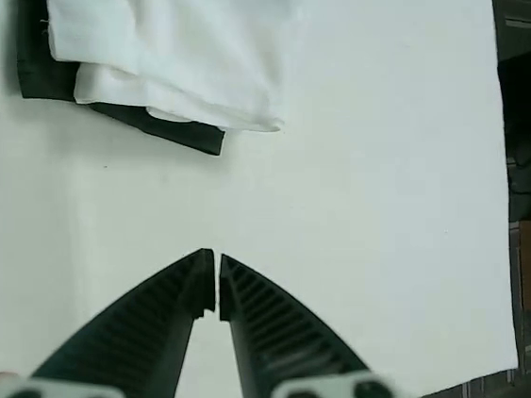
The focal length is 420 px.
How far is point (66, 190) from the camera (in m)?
0.243
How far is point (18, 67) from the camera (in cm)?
22.0
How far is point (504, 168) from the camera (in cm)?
39.9
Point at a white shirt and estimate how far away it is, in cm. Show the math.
Position in the image: (174, 33)
Edges: (51, 54), (280, 54)
Size in pixels = 280 − 51 = 229 px
Actual size ≈ 12.6 cm
Depth = focal length × actual size ÷ size in pixels = 420 × 12.6 ÷ 229 = 23.1 cm
